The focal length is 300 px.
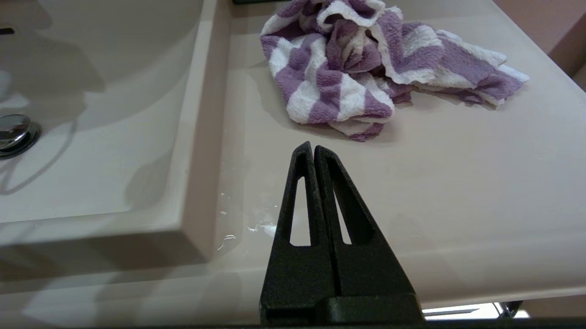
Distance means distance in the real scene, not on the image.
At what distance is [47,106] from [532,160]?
0.595 meters

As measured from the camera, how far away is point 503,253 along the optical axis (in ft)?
0.688

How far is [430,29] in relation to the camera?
281 mm

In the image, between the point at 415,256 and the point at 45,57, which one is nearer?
the point at 415,256

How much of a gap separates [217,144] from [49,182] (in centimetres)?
21.7

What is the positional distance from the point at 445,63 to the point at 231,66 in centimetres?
23.3

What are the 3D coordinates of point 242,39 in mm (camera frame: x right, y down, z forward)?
(-68, -165, 379)

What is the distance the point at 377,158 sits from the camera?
0.264m

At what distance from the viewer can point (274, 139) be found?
0.283 meters

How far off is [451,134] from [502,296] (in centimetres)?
14.0

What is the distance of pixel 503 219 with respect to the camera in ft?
0.732

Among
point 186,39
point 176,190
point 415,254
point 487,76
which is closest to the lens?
point 176,190

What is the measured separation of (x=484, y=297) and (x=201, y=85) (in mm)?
272

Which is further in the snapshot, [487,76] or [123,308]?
[487,76]

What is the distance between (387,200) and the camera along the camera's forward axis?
0.787 ft

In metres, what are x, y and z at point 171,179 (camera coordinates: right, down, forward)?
(-0.081, 0.008, 0.193)

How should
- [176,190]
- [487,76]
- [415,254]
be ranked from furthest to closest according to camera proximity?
[487,76] → [415,254] → [176,190]

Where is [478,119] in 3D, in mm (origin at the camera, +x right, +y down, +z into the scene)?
(177, -45, 281)

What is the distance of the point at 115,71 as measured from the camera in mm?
407

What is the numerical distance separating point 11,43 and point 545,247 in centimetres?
63.2

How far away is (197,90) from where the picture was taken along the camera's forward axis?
0.815ft

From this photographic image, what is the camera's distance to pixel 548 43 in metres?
0.588

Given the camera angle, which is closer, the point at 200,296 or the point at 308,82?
the point at 200,296
